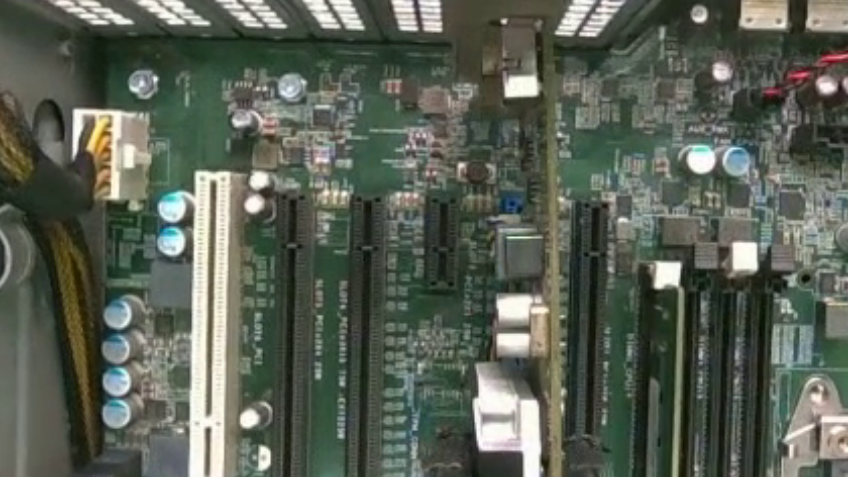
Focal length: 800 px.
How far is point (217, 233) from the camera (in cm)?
21.0
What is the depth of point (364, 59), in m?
0.223
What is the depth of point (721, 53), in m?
0.224
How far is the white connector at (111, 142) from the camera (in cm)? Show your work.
Real size ≈ 2.3 cm
Endpoints: (111, 110), (111, 201)
Size in the image = 201 - 110 = 91 px
Distance = focal length * real size / size in the image = 800 * 2.3 / 91 = 20.2 cm
